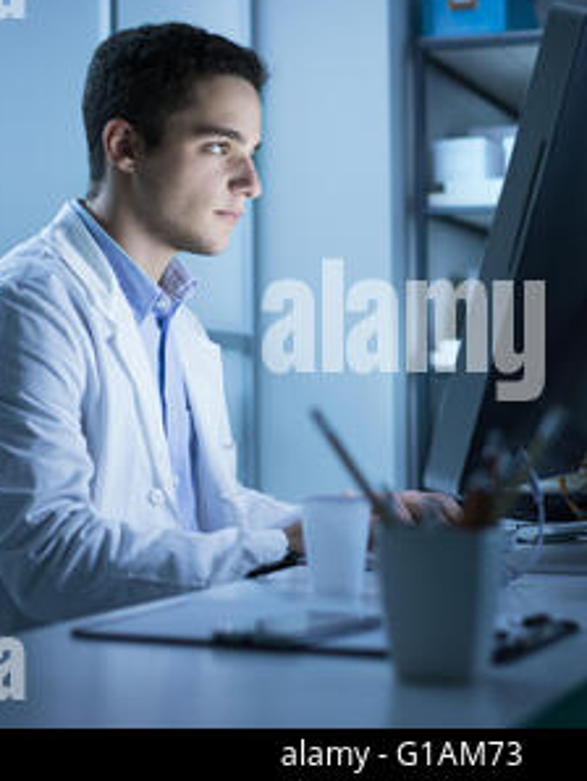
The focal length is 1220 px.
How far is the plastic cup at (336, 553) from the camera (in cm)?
107.8
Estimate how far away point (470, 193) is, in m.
3.645
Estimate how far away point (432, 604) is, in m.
0.748
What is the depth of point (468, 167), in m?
3.652
